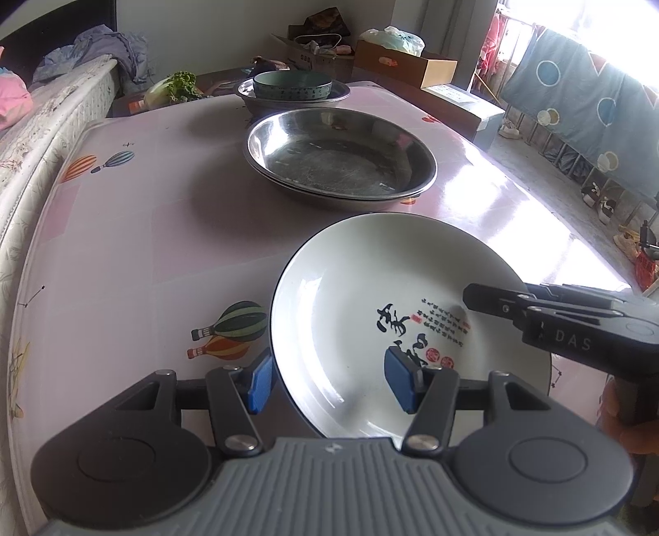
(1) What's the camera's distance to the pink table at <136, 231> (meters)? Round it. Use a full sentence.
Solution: The pink table at <136, 231> appears at a camera distance of 0.23 meters.
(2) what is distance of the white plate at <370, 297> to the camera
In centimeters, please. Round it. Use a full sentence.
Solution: The white plate at <370, 297> appears at a camera distance of 20 centimeters.
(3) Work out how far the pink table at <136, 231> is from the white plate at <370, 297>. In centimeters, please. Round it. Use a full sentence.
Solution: As the crow flies, the pink table at <136, 231> to the white plate at <370, 297> is 21 centimeters.
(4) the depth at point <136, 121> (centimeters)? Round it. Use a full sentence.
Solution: The distance between the lens and point <136, 121> is 38 centimeters.
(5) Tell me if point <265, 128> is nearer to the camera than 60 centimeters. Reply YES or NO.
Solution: YES
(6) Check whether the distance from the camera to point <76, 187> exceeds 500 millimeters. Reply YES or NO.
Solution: NO
